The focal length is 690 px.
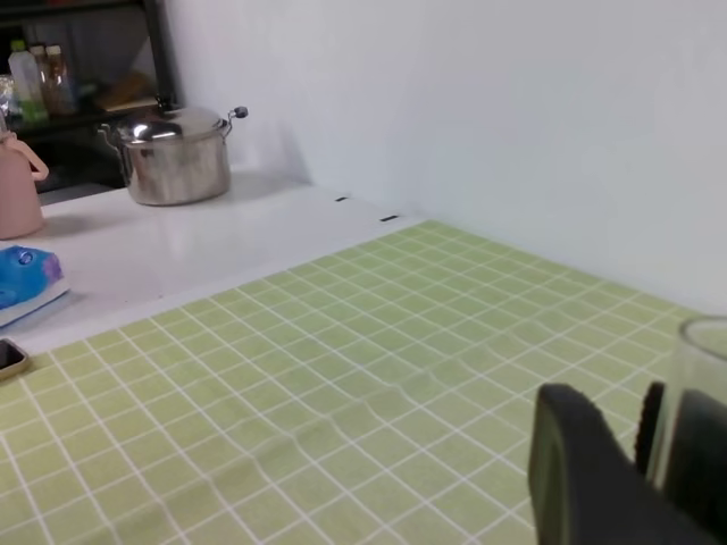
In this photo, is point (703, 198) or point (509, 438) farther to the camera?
point (703, 198)

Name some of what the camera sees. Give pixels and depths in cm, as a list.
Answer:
- blue pack (23, 278): 88.1 cm
- steel pot (175, 153): 127.6 cm

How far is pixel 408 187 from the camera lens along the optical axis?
112.6cm

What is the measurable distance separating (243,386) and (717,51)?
56.8 cm

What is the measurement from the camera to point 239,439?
0.612 meters

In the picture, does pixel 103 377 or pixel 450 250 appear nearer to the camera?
pixel 103 377

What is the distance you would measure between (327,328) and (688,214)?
415mm

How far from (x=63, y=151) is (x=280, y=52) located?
0.862m

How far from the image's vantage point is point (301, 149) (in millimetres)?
1356

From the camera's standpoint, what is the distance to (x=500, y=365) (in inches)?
27.50

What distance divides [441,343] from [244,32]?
922mm

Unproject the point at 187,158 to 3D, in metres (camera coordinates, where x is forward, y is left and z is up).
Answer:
(1.287, 0.303, 0.249)

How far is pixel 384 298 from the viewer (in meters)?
0.857

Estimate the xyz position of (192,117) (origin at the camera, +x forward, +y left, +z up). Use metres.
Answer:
(1.330, 0.304, 0.335)

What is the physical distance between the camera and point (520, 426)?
606mm

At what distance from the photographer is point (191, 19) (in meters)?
1.568

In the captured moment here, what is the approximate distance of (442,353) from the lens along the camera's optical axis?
0.725 metres

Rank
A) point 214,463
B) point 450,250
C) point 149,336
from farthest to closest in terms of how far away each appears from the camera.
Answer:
point 450,250 > point 149,336 > point 214,463
